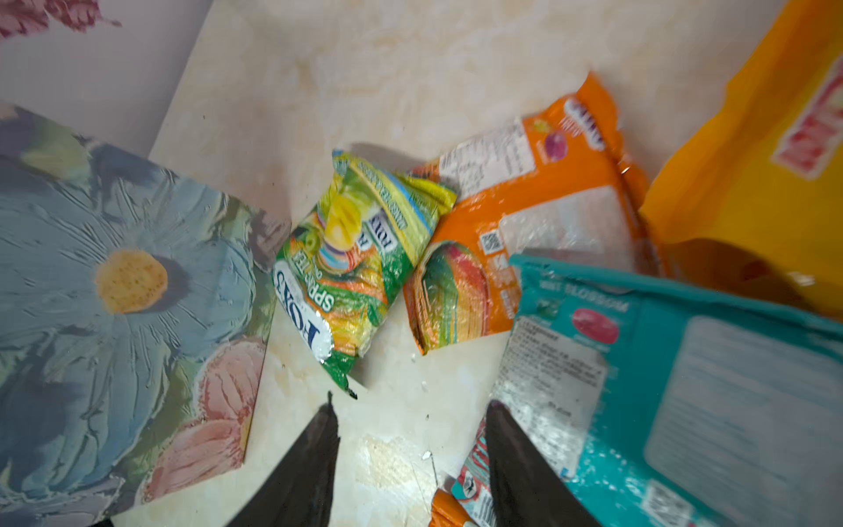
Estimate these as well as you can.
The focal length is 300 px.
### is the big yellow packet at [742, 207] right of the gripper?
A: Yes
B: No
A

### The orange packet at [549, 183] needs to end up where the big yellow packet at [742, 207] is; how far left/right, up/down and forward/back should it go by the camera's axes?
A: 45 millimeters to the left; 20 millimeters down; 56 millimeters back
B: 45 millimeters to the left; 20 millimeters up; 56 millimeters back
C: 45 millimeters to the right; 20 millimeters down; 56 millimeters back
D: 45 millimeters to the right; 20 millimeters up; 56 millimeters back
C

